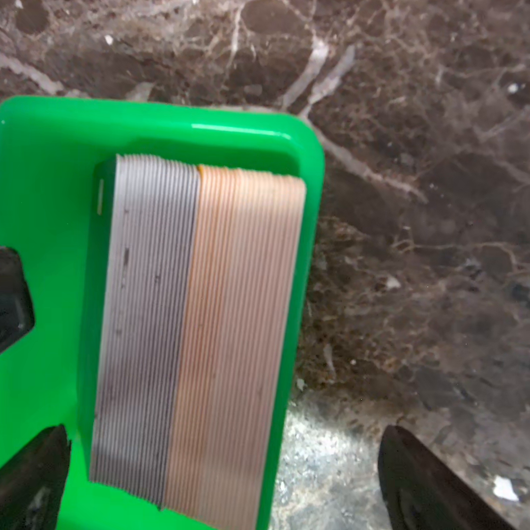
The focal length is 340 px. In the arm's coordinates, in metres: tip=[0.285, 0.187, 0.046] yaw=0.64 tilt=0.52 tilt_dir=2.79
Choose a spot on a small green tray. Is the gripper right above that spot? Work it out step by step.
Small green tray: pixel (31, 145)
Where the gripper would land: (217, 446)
Gap right in the picture ≈ -0.059 m
Gap up in the picture ≈ 0.080 m
Picture right, in the arm's axes = (cos(yaw), sin(yaw)) = (cos(0.64), sin(0.64)) = (0.802, 0.597)
Picture up, in the arm's axes = (-sin(yaw), cos(yaw)) = (-0.597, 0.802)
Move = gap right × picture right + gap up × picture up = -0.059 × (0.802, 0.597) + 0.080 × (-0.597, 0.802) = (-0.095, 0.029) m
Target = tip + move = (0.285, 0.187) + (-0.095, 0.029) = (0.190, 0.216) m
Length of the move = √((-0.095)² + 0.029²) = 0.099 m
Lined up (within 0.02 m)? 0.099 ≥ 0.02, so no
